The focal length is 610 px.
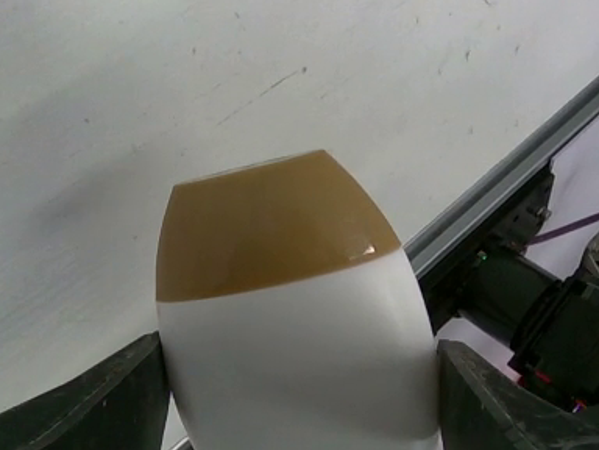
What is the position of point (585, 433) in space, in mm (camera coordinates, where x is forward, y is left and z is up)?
(83, -41, -30)

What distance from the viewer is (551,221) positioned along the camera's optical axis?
54.9 cm

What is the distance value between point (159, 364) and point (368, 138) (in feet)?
0.605

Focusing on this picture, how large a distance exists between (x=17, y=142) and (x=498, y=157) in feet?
1.029

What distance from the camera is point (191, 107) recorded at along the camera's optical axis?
0.212 meters

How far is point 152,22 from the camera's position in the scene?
188mm

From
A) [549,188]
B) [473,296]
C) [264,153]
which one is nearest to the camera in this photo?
[264,153]

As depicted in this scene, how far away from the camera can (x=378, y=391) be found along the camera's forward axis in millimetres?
131

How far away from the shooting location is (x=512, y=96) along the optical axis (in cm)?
37.5

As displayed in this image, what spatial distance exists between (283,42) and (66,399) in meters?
0.161

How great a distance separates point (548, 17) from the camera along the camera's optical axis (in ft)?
1.171

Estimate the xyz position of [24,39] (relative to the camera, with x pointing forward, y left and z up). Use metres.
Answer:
(0.165, 0.071, 0.047)

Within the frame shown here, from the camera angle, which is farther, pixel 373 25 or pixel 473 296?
pixel 473 296

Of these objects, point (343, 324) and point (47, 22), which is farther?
point (47, 22)

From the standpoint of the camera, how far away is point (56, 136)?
18.4 cm

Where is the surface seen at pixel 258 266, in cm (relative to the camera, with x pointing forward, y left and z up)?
(13.0, 0.9, -0.9)

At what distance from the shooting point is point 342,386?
5.13 inches

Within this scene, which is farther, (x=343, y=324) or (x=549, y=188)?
(x=549, y=188)

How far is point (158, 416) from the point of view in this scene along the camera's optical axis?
13.3 cm

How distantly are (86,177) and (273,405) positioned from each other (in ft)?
0.343

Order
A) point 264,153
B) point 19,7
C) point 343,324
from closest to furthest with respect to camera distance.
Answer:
point 343,324
point 19,7
point 264,153

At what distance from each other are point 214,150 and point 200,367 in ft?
0.364

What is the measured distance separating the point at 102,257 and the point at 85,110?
0.179 feet
